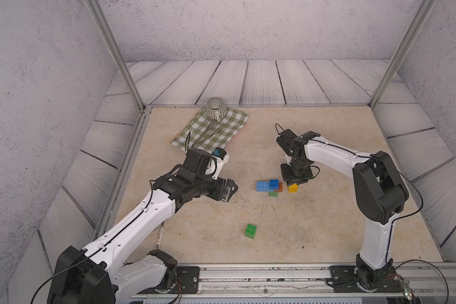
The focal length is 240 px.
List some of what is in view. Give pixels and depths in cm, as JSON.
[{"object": "aluminium front rail", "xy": [231, 283], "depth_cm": 75.1}, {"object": "green lego brick", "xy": [250, 230], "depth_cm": 81.2}]
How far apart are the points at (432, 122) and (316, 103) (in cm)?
49.8
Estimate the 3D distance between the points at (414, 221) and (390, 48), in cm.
68.5
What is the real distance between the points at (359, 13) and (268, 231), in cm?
87.1
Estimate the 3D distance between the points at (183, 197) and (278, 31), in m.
0.736
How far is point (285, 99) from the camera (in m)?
1.249
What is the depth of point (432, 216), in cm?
88.6
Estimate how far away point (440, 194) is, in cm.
85.3
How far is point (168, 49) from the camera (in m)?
1.038
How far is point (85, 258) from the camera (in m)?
0.412
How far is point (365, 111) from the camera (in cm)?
122.9
